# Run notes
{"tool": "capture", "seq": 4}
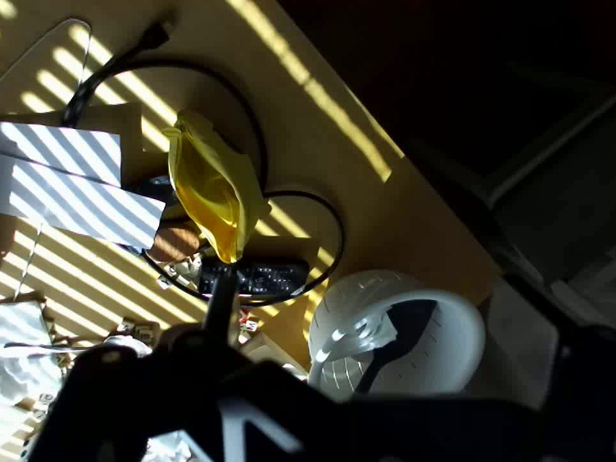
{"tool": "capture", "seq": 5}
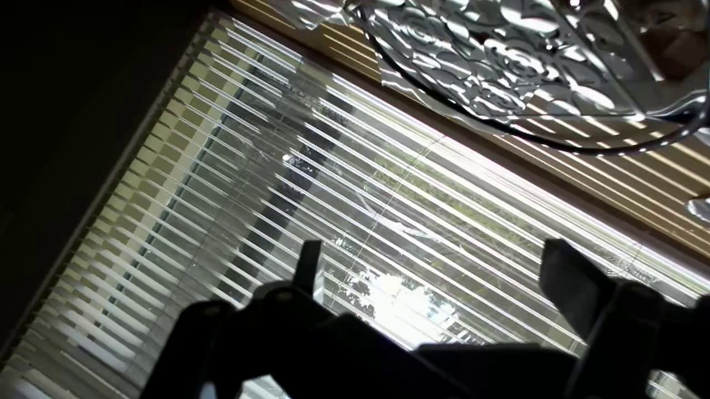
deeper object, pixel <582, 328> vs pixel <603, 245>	pixel <603, 245>
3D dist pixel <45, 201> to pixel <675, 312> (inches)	31.6
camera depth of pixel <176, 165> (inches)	25.7
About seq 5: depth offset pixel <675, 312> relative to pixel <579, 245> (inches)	-17.5
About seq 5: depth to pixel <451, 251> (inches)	23.0
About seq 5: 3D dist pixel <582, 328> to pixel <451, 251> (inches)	18.0
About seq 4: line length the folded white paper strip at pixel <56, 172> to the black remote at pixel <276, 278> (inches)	12.5
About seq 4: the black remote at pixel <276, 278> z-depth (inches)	26.7
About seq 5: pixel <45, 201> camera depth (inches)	25.8
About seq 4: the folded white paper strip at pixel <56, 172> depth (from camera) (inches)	20.9
